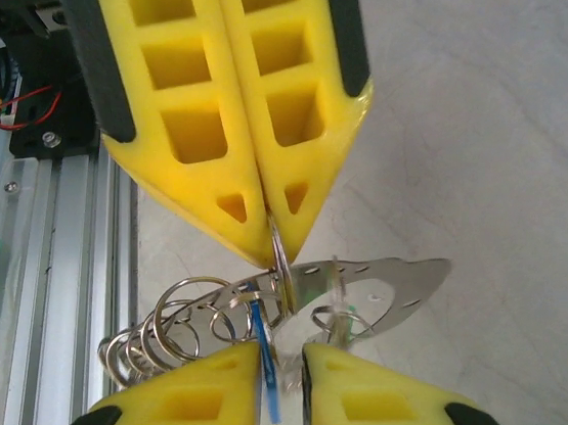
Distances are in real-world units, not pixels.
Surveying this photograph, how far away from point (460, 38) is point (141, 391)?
46.3 cm

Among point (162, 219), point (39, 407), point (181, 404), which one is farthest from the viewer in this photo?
point (162, 219)

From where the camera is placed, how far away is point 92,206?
0.312 metres

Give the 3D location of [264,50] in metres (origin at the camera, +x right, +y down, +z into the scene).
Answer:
(-0.004, -0.031, 0.076)

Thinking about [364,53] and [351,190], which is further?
[351,190]

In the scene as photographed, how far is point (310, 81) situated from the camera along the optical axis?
7.5 centimetres

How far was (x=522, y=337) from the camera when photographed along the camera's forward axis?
274 millimetres

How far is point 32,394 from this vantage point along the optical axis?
0.807 ft

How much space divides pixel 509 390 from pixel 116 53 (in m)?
0.293

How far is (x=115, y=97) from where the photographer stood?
68mm

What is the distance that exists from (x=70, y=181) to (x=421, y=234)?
28.2 centimetres

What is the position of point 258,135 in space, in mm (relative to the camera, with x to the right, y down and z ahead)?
(-5, -14, 74)

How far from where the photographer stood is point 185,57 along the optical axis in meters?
0.072

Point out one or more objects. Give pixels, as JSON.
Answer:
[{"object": "blue key", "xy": [268, 376]}, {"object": "greenish key", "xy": [347, 309]}]

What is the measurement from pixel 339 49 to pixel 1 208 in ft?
1.071

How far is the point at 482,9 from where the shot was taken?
446 mm

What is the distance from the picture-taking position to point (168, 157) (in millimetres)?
72

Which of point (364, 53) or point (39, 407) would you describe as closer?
point (364, 53)
